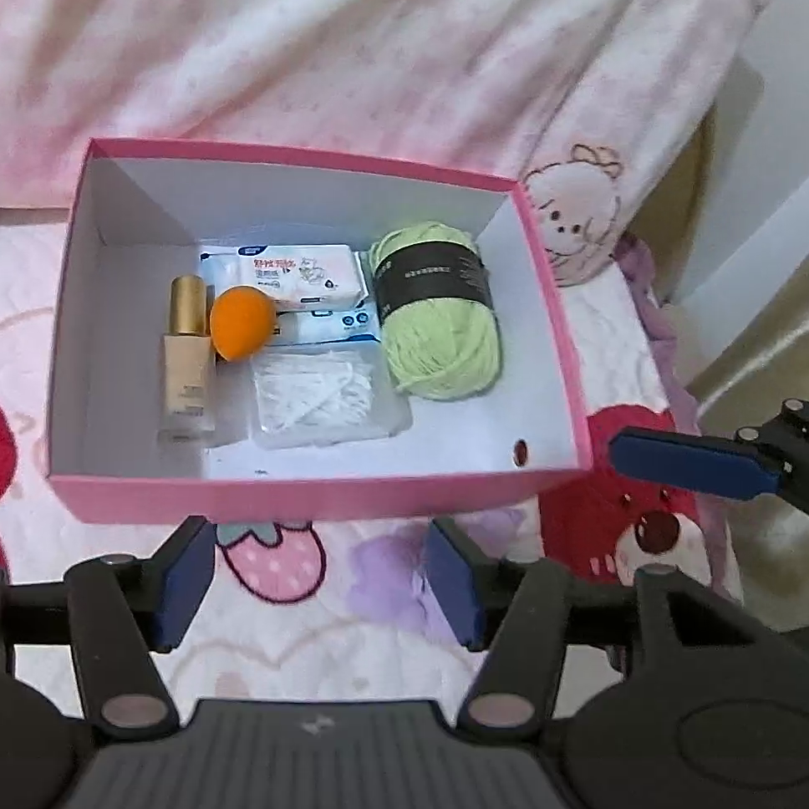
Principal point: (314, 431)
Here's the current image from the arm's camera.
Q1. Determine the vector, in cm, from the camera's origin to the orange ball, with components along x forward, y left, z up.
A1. (35.9, 4.0, 4.3)

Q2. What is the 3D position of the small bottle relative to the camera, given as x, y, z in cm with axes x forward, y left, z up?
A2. (36.3, 7.3, 1.7)

